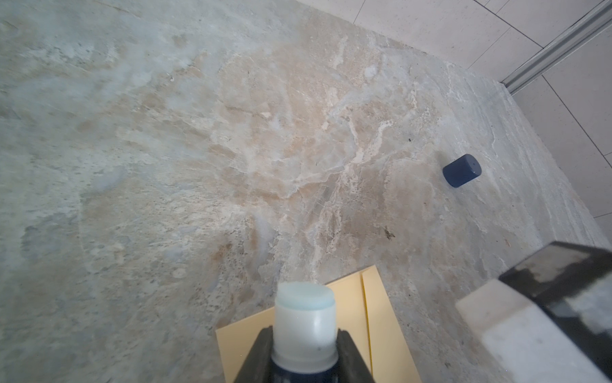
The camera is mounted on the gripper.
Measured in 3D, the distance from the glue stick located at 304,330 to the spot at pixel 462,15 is 53 cm.
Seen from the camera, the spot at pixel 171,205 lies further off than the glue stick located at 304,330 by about 5 cm.
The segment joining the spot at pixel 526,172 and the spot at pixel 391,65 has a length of 27 cm.
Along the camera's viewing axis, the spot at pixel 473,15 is 41 cm out.
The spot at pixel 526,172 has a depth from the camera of 37 cm.
